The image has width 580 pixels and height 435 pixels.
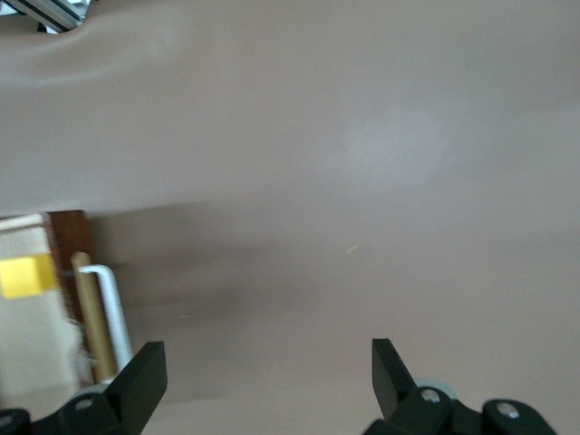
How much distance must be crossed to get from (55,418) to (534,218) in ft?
2.161

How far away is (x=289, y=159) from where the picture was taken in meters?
0.582

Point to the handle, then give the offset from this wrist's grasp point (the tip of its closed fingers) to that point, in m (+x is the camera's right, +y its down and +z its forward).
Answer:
(109,308), offset (-0.236, 0.061, 0.305)

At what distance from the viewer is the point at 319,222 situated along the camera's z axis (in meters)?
0.588

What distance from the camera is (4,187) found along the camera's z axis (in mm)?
611

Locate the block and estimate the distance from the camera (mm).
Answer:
(28,276), 448 mm

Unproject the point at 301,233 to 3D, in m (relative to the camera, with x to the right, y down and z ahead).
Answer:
(0.015, 0.024, 0.591)

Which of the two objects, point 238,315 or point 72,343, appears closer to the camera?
point 72,343

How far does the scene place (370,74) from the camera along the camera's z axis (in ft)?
1.846

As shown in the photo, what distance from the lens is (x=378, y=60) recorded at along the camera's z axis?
1.837ft

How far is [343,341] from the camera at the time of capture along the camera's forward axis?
603 millimetres

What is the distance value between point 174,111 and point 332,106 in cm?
26.3

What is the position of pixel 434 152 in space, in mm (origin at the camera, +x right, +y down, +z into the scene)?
(231, -107, 567)

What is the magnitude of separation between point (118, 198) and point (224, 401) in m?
0.404

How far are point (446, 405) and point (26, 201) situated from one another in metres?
0.729

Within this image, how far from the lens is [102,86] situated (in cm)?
58.6

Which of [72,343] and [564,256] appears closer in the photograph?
[72,343]

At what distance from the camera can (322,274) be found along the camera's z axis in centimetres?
59.5
